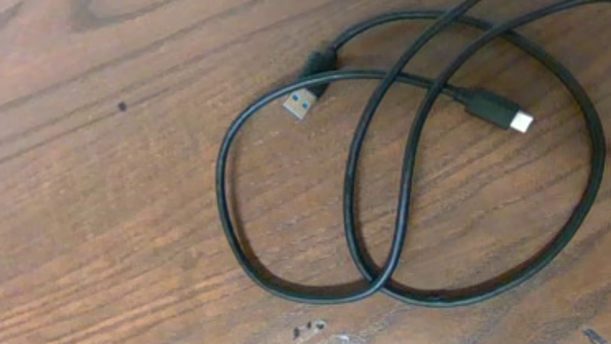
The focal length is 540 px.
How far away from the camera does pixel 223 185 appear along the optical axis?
264 millimetres

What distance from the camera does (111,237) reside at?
0.936 feet

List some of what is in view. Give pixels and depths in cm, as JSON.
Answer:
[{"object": "black coil", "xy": [407, 170], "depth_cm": 23.4}]

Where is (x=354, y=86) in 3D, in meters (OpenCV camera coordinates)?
(0.023, -0.040, 0.254)

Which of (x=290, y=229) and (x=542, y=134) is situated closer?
(x=542, y=134)

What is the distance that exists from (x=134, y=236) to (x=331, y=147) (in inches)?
4.51

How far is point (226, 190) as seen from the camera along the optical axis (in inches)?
10.49

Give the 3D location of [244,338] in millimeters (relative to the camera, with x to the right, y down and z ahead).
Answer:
(-29, 79, 250)

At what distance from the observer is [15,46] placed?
0.33m

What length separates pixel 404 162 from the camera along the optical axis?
0.771 feet

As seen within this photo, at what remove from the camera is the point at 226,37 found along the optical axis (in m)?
0.28

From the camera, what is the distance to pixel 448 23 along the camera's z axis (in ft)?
0.79

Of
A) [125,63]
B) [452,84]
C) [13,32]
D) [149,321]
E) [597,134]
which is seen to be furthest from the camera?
[13,32]

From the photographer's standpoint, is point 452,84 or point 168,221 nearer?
point 452,84

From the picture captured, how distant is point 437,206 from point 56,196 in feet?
0.68

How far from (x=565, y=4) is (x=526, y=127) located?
5.5 centimetres

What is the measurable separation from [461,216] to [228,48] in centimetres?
14.5

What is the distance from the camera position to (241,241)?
0.851 feet
